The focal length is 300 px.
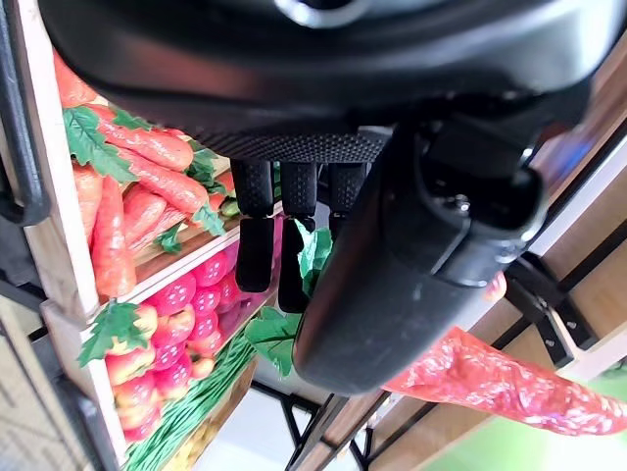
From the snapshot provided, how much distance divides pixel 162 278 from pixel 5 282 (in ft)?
0.50

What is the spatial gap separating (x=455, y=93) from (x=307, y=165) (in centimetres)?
10.1

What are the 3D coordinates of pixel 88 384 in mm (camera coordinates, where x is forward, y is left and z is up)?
(380, 308, -177)

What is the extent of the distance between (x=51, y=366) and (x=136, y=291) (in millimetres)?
159

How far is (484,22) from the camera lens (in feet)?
0.12

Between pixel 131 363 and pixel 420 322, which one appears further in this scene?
pixel 131 363

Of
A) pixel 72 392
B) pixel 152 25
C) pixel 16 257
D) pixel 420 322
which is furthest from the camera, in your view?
pixel 72 392

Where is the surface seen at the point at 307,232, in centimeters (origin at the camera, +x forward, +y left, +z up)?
(14.4, 1.0, 0.7)

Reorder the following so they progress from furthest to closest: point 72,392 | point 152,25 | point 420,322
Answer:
point 72,392
point 420,322
point 152,25

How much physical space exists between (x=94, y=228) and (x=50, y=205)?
0.06 m

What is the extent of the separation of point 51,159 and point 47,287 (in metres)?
0.16

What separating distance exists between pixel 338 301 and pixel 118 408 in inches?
20.94

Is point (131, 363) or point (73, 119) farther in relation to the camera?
point (131, 363)

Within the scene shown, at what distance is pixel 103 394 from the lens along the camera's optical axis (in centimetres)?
40.0

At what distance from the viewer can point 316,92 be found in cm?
4.4

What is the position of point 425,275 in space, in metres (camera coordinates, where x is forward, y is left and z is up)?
(0.052, -0.017, -0.005)

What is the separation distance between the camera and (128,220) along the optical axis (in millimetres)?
322

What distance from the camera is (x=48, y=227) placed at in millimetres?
244

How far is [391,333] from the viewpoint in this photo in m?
0.06

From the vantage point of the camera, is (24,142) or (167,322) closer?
(24,142)

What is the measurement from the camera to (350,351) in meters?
0.07

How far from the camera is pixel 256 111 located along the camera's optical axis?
0.154 feet

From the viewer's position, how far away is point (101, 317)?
310mm
